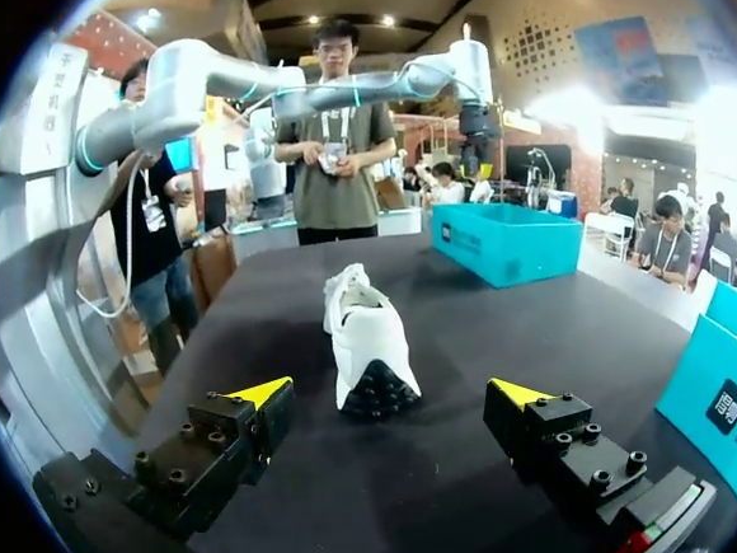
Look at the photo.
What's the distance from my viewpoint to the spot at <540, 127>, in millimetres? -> About 4375 mm.
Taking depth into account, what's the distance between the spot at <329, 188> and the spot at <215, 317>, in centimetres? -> ~73.6 cm
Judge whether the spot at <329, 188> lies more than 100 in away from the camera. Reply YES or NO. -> NO
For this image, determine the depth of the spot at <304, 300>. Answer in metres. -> 0.550 m, roughly.
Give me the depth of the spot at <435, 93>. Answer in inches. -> 22.9 in or so.
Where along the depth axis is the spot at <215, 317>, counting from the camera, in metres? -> That's 0.500 m.
